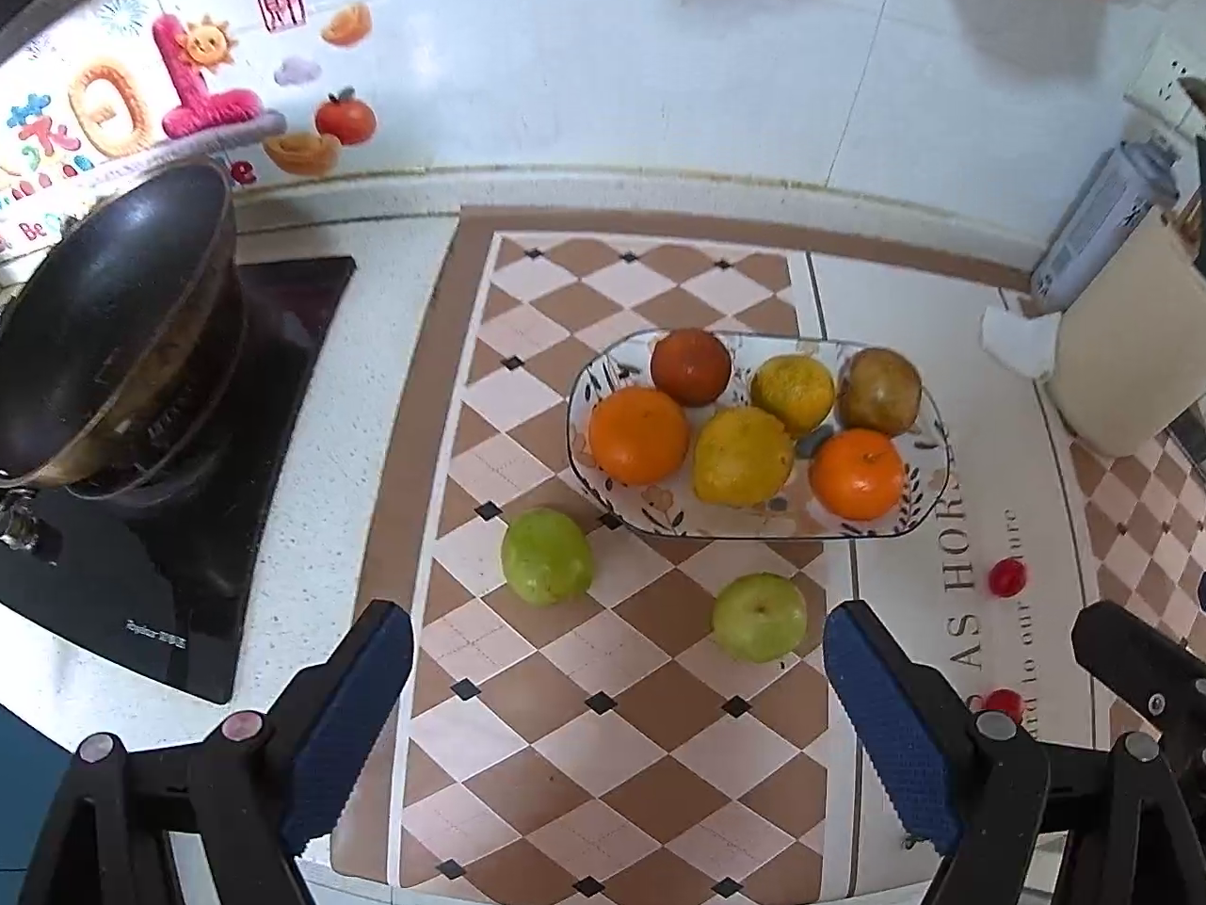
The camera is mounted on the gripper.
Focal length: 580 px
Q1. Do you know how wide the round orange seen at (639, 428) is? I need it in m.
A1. 0.063 metres.

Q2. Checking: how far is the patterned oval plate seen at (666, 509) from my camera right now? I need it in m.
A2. 0.375 metres.

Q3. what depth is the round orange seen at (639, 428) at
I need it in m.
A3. 0.349 metres.

